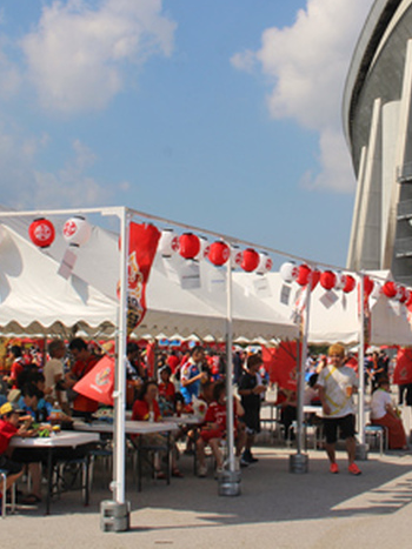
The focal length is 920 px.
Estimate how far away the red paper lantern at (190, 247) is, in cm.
1157.0
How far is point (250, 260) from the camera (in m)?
13.516
